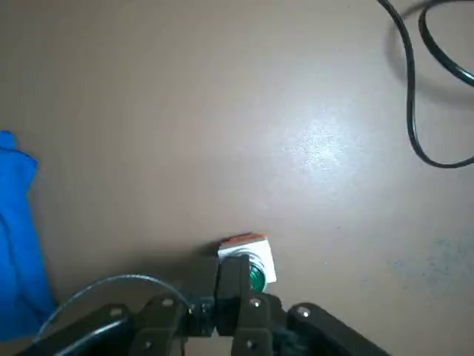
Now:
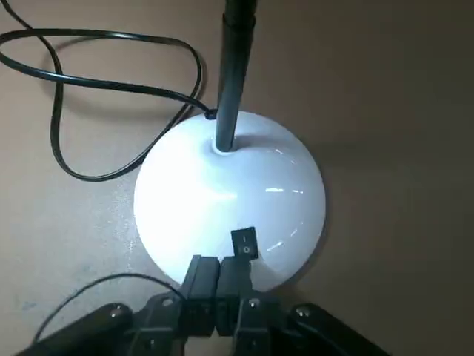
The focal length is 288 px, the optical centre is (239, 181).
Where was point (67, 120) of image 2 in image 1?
[418, 106]
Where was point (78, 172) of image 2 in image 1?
[435, 161]
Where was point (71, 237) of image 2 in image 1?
[430, 218]
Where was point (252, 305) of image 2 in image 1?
on the gripper
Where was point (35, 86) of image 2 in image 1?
[386, 68]
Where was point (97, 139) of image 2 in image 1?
[449, 127]
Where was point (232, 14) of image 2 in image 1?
moved
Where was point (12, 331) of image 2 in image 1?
[392, 283]
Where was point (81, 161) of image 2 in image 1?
[436, 149]
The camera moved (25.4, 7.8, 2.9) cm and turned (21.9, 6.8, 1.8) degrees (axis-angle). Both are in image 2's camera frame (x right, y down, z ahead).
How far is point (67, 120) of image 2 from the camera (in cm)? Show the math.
Same point in image 1: (418, 106)
Lens distortion: small
Without the rotation = (418, 106) rotated by (-21.9, -6.8, -1.8) degrees = (369, 215)
Shift in x = 369 - 67 = 302 px
Pixels from centre = 369 - 239 = 130 px
Depth = (focal length × move right - pixels from centre × move ahead) / shift = (288 × 25.4 - 130 × 2.9) / 302 = (7315.2 - 377) / 302 = 6938.2 / 302 = 23.0 cm
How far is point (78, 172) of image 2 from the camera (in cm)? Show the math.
Same point in image 1: (435, 161)
Lens distortion: small
Without the rotation = (435, 161) rotated by (-21.9, -6.8, -1.8) degrees = (396, 266)
Shift in x = 396 - 78 = 318 px
Pixels from centre = 396 - 239 = 157 px
Depth = (focal length × move right - pixels from centre × move ahead) / shift = (288 × 25.4 - 157 × 2.9) / 318 = (7315.2 - 455.3) / 318 = 6859.9 / 318 = 21.6 cm
